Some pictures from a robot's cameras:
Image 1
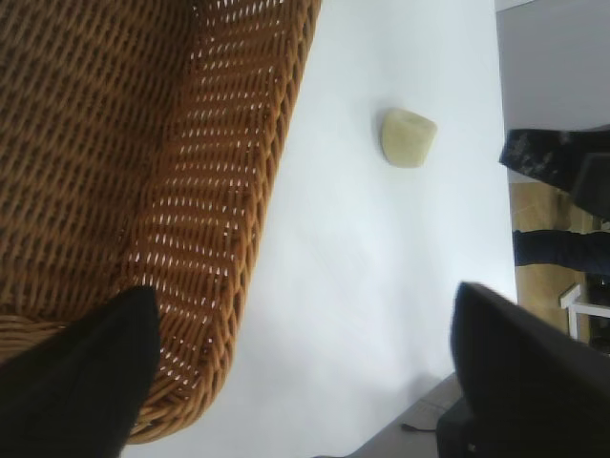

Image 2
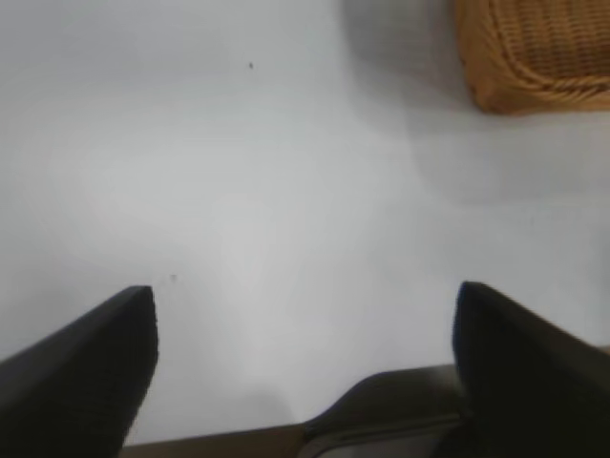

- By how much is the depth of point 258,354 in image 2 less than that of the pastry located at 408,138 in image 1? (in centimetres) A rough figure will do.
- 14 centimeters.
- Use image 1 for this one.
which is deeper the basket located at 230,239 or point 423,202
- Point 423,202.
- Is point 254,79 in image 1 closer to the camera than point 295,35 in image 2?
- Yes.
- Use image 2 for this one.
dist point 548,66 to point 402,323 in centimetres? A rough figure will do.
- Approx. 23 centimeters.
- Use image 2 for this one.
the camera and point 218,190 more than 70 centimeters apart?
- No.
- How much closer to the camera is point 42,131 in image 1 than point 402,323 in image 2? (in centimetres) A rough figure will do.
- 9 centimeters.
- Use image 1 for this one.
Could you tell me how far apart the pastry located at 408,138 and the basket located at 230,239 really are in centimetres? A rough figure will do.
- Approx. 28 centimeters.
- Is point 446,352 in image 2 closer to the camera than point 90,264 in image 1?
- No.
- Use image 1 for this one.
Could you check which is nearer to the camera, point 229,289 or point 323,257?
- Point 229,289.
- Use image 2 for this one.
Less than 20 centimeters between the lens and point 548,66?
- No.
